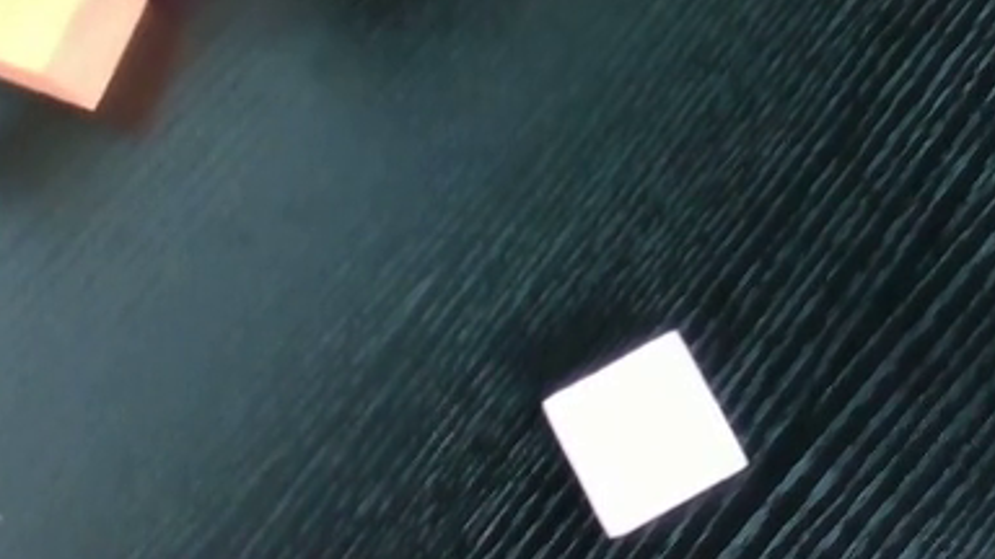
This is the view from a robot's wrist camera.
Operator: Please tell me the depth of the white square at (643, 430) as seen from the camera. Answer in a sentence.
Robot: From the look of it, the white square at (643, 430) is 38.4cm from the camera.
Operator: Width of the white square at (643, 430) please. Answer in a sentence.
Robot: The white square at (643, 430) is approximately 3.9cm in width.
